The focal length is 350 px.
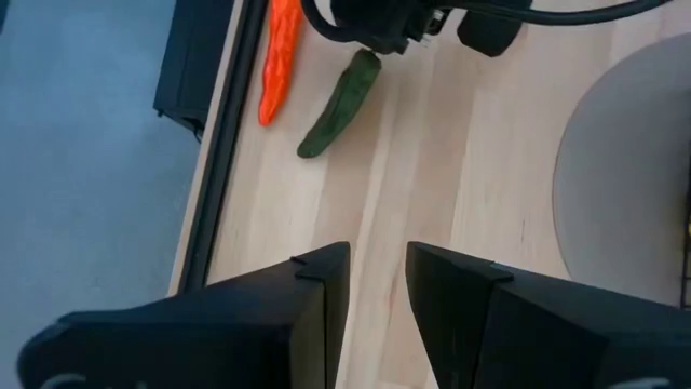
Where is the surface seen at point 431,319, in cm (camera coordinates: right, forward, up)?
(2.1, 8.6, -3.0)

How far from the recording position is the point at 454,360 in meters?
0.074

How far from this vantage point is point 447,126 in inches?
14.83

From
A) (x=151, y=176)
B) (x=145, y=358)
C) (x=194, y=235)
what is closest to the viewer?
(x=145, y=358)

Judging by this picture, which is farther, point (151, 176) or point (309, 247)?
point (151, 176)

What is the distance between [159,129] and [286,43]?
1286 millimetres

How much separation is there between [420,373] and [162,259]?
1.294 m

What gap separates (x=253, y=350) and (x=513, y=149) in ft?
1.286

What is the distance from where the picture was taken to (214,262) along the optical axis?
0.364 meters

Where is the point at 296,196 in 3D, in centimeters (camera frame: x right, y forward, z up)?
(-5.5, 37.0, 0.2)

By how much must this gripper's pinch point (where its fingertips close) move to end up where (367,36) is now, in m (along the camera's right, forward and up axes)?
(0.003, 0.132, 0.131)

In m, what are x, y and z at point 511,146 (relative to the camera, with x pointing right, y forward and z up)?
(0.175, 0.374, 0.056)

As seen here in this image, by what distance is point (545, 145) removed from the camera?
14.71 inches

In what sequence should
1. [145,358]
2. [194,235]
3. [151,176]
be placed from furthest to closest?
[151,176] > [194,235] > [145,358]

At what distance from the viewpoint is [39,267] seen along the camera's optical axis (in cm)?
138.8

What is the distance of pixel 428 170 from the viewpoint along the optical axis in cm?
37.2

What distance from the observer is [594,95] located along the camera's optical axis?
0.378 m

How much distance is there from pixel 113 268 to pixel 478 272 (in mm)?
1634

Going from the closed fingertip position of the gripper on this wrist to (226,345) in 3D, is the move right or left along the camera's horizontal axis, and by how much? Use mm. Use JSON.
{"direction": "left", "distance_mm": 23}

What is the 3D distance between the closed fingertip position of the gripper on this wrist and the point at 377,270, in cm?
25.8

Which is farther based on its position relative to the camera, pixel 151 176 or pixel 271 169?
pixel 151 176

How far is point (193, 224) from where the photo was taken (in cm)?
35.5

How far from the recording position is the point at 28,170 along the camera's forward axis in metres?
1.424

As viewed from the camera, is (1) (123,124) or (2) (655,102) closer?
(2) (655,102)

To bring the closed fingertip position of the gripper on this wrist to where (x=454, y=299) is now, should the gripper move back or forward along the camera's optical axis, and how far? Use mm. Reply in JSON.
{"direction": "back", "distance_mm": 35}

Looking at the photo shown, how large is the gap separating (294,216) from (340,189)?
0.056 metres

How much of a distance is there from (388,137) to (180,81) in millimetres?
557
